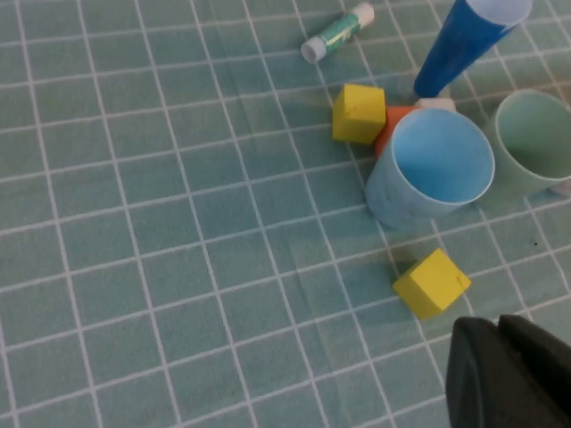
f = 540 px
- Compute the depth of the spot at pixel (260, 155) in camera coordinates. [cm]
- 44.5 centimetres
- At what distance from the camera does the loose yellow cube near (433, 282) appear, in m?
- 0.395 metres
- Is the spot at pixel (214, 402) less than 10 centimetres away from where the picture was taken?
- No
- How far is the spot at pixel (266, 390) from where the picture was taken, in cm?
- 37.8 centimetres
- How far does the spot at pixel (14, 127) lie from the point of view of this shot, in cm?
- 41.0 centimetres
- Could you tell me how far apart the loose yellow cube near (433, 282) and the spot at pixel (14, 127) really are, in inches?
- 13.0 inches
